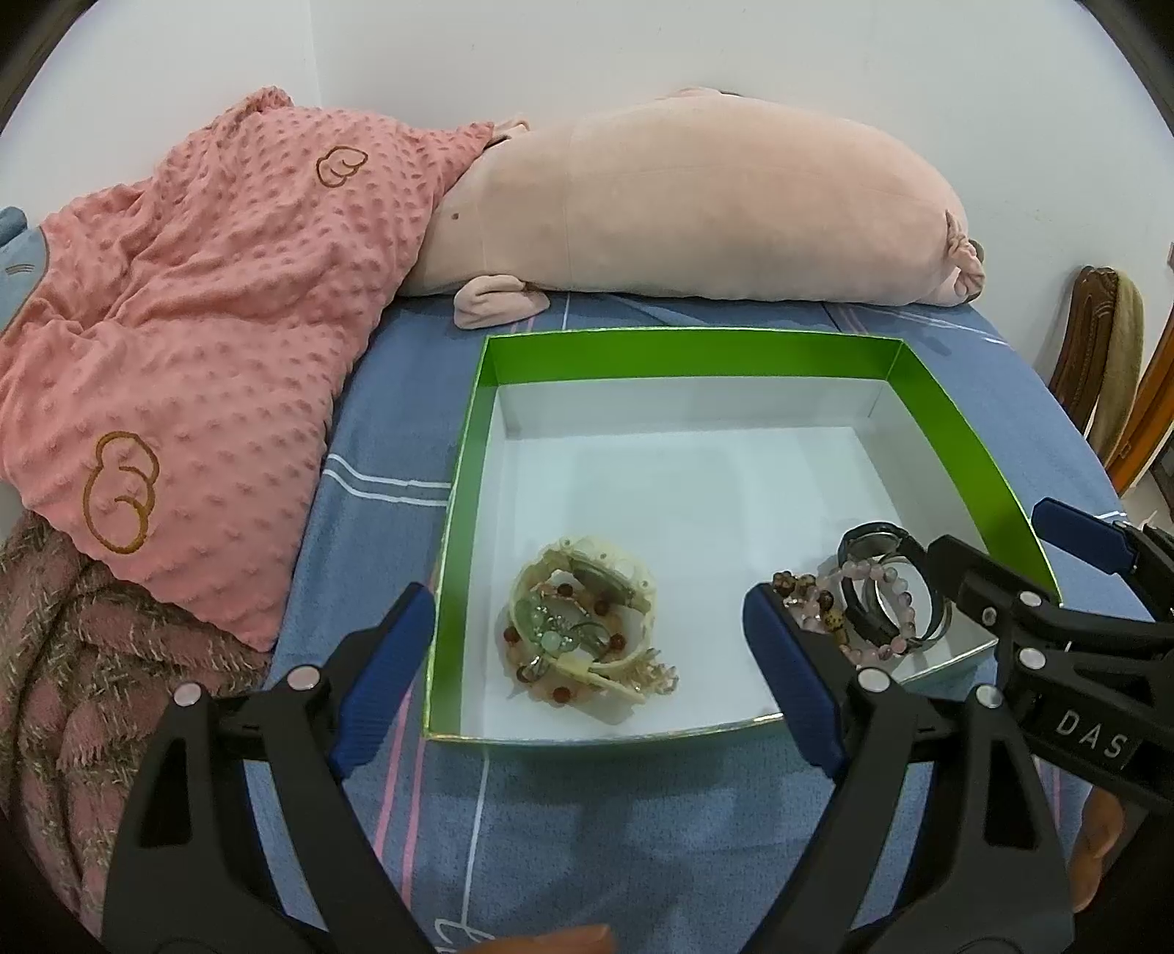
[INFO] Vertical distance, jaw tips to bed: 8.4 cm
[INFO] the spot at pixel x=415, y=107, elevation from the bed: 20.9 cm
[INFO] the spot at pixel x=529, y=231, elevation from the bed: 7.4 cm
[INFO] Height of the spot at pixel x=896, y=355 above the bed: 6.3 cm
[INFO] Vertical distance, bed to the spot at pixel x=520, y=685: 0.0 cm
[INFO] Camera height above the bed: 20.5 cm
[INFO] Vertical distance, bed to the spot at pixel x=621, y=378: 4.2 cm
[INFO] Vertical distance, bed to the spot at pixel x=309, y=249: 11.7 cm
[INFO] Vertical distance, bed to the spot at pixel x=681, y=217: 9.1 cm
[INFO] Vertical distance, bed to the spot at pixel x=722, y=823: 0.0 cm
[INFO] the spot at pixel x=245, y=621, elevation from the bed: 2.6 cm
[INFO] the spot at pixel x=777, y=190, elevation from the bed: 12.5 cm
